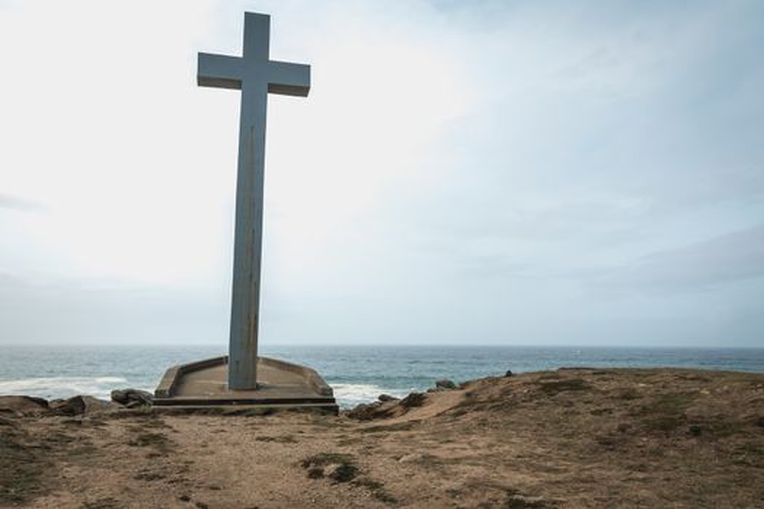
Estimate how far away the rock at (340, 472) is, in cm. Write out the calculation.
Edge pixels: (323, 473), (358, 471)
Actual span ~ 38.2 cm
Apparent span = sqrt((358 - 323)**2 + (473 - 471)**2) = 35 px
Focal length ~ 560 px
Depth = focal length * actual span / apparent span = 560 * 38.2 / 35 = 611.2 cm
